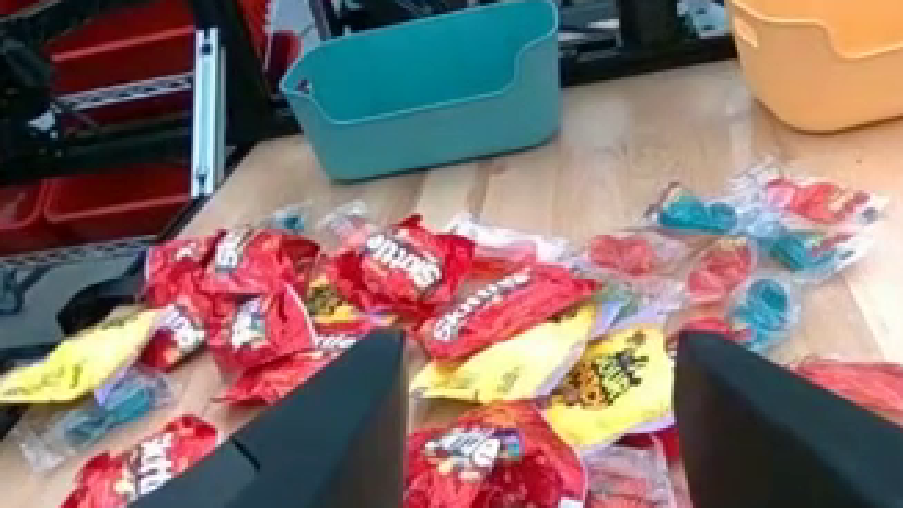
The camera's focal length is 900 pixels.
- Scanning the photo from top to bottom, do you reach the red packet at [117, 476] after the yellow packet at [92, 354]?
= yes
- Should a person facing the camera turn right to look at the red packet at [117, 476]?
= yes
- Between saying the yellow packet at [92, 354] is on the photo's right and saying it is on the photo's left, which is accurate, the first or the second?
= the second
- Suppose a haze effect is added that grows stronger toward the bottom of the picture; which of the red packet at [117, 476] or the yellow packet at [92, 354] looks hazier?
= the red packet
- To bring the yellow packet at [92, 354] to the middle of the view, should the image content be dragged left or right?
= right
